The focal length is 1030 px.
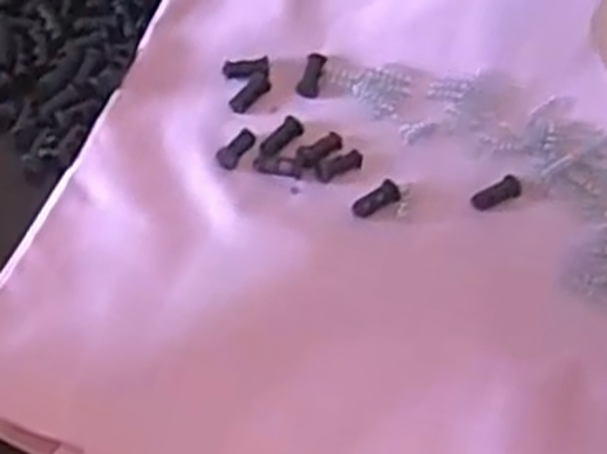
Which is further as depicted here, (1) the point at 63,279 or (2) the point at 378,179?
(2) the point at 378,179

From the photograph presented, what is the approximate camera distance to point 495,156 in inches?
14.53

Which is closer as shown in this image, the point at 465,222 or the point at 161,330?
the point at 161,330

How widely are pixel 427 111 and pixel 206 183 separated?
8.5cm

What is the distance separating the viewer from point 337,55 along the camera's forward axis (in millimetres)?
379

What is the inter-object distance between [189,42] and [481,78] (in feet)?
0.35

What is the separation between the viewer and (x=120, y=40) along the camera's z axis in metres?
0.37

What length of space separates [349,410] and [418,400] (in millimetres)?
20

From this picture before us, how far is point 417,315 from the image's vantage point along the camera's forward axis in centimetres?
32.6

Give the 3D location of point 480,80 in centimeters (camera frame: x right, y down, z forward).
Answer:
(6.3, -5.3, 38.2)

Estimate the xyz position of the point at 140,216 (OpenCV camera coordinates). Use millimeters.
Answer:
(-54, -4, 338)

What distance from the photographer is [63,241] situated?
0.33 metres

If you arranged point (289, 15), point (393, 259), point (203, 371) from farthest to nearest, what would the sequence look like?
point (289, 15)
point (393, 259)
point (203, 371)

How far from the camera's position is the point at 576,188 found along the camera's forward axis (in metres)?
0.37

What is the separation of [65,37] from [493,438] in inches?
7.97

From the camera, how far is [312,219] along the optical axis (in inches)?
13.61

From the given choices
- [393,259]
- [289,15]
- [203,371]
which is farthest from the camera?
[289,15]

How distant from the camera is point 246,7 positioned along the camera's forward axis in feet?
1.23

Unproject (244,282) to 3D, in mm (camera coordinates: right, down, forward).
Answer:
(-19, 18, 325)

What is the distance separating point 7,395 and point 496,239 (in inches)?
6.64

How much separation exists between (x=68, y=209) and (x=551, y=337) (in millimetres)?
160

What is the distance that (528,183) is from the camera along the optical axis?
1.197 ft

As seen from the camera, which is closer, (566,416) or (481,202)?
(566,416)
